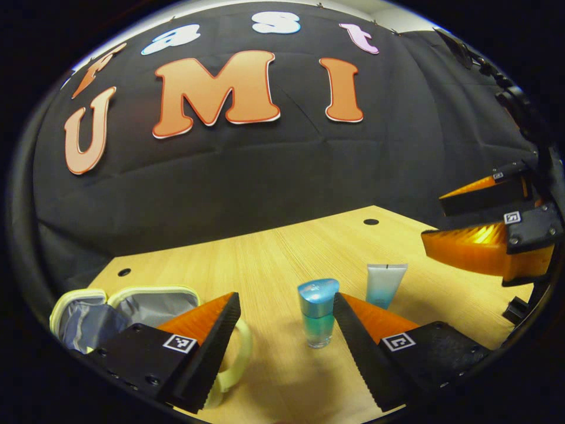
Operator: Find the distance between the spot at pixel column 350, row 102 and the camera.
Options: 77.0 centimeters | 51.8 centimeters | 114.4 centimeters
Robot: 51.8 centimeters
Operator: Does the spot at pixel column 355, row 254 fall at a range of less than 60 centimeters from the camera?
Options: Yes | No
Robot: Yes
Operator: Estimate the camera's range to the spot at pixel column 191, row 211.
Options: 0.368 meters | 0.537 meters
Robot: 0.537 meters
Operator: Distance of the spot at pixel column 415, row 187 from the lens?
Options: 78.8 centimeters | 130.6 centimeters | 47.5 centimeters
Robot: 78.8 centimeters
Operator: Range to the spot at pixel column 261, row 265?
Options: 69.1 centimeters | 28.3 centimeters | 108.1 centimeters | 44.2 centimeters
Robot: 44.2 centimeters
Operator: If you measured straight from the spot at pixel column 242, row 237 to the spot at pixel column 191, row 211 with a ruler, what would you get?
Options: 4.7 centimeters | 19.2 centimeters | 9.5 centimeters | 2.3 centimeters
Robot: 19.2 centimeters
